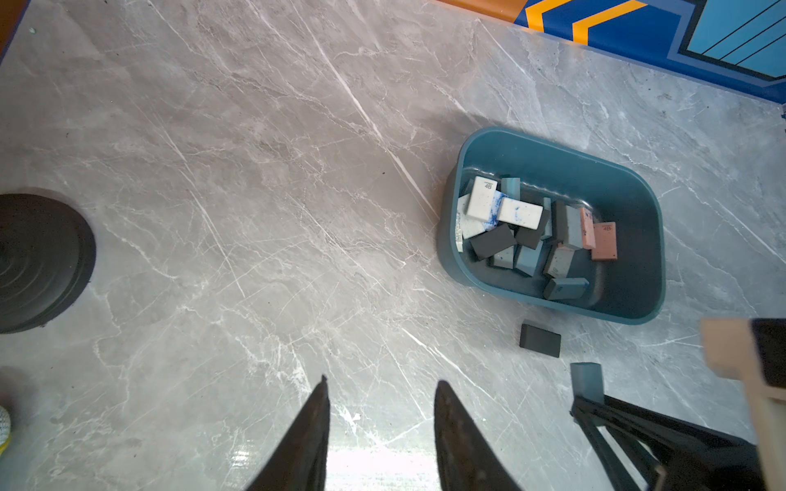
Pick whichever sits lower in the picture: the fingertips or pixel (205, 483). Pixel (205, 483).
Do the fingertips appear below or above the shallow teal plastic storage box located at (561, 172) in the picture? Below.
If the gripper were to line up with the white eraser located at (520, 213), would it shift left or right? right
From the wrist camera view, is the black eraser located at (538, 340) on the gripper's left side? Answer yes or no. No.
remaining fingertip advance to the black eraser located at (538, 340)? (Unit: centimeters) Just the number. 16.8
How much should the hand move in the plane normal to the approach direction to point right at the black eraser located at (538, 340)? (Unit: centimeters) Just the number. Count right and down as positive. [17.5, 14.6]
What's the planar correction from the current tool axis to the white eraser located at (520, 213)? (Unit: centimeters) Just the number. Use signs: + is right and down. [15.2, 2.5]
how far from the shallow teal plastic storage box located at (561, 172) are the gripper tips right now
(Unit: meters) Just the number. 0.342
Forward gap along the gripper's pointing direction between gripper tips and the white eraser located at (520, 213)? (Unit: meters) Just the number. 0.226
